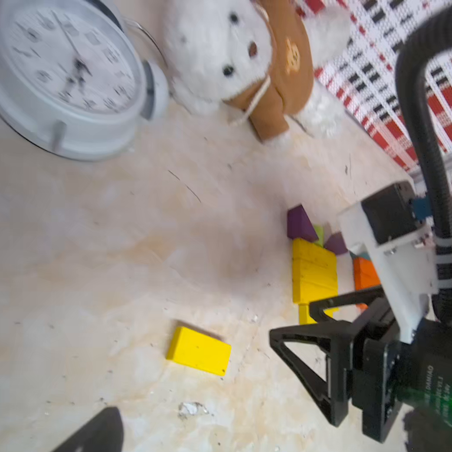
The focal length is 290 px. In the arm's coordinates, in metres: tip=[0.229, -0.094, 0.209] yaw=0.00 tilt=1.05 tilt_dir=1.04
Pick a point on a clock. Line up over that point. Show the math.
Clock: at (69, 76)
Where the gripper would land: (100, 400)
Gap right in the image ≈ -0.076 m
Gap up in the image ≈ 0.218 m
Image right, in the arm's axes = (cos(yaw), sin(yaw)) = (cos(0.00), sin(0.00)) = (1.000, 0.000)
Image up, in the arm's axes = (-sin(yaw), cos(yaw)) = (0.000, 1.000)
Move = gap right × image right + gap up × image up = -0.076 × (1.000, 0.000) + 0.218 × (0.000, 1.000) = (-0.076, 0.218) m
New position = tip + move = (0.229, -0.094) + (-0.076, 0.218) = (0.153, 0.124) m
Distance to move = √((-0.076)² + 0.218²) = 0.231 m
Lined up to begin with (within 0.02 m)? 0.231 ≥ 0.02, so no
